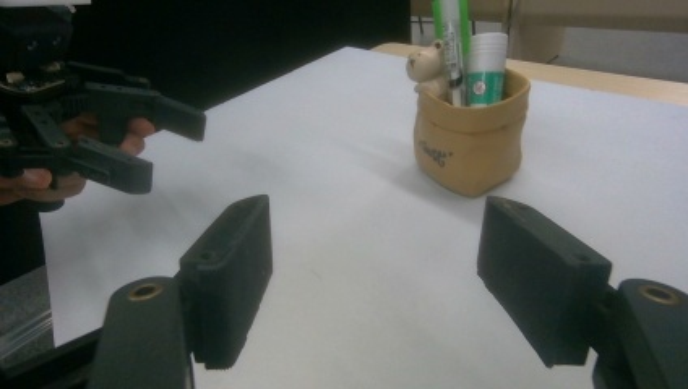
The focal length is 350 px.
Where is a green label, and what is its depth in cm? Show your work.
Pixel: (485, 81)
Endpoints: (468, 89), (502, 89)
Size in the image = 502 − 468 = 34 px
Actual size ≈ 2.3 cm
Distance from the camera = focal length × actual size ÷ size in the image = 350 × 2.3 ÷ 34 = 23.7 cm
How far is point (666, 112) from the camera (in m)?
0.310
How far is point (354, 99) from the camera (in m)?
0.444
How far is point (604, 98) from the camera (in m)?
0.345
